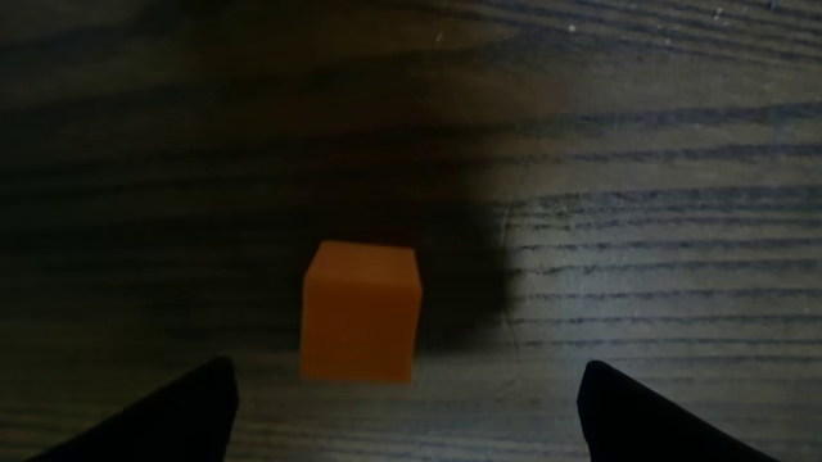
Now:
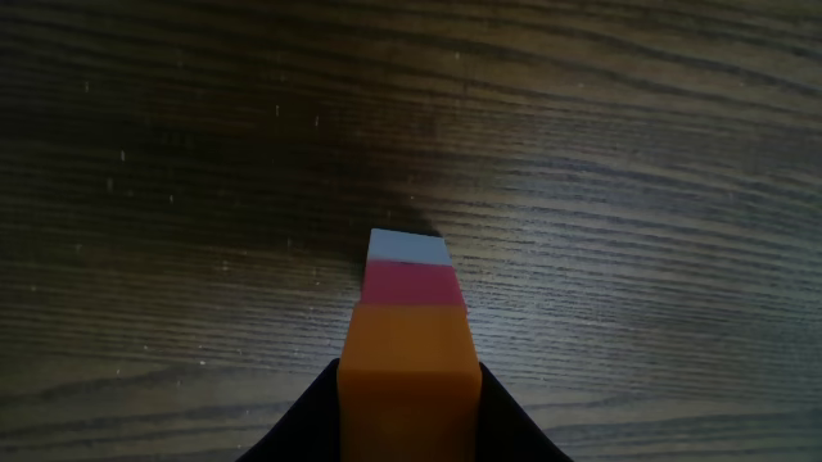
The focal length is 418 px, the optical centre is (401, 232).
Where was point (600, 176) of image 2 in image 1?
out of view
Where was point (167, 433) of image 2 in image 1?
[485, 161]
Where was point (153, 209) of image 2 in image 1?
out of view
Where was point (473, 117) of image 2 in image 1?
out of view
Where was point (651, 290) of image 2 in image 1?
out of view
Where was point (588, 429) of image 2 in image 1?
out of view
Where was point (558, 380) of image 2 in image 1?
out of view
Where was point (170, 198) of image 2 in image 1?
out of view
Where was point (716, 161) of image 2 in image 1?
out of view
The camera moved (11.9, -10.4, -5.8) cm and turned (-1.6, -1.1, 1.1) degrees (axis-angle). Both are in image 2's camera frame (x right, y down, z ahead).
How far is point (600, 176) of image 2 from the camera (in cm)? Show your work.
Same point in image 1: out of view, so can't triangulate
Depth by eye ≈ 14.3 cm
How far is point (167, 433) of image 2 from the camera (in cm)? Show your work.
Same point in image 1: (485, 161)
Lens distortion: small
Without the rotation = (485, 161) rotated by (1.6, 1.1, -1.1) degrees = (492, 147)
Disparity in x = 492 − 167 = 325 px
Pixels from centre = 492 − 401 = 91 px
Depth = (focal length × move right − pixels from centre × move ahead) / disparity = (418 × 11.9 − 91 × (-5.8)) / 325 = (4974.2 − (-527.8)) / 325 = 5502 / 325 = 16.9 cm
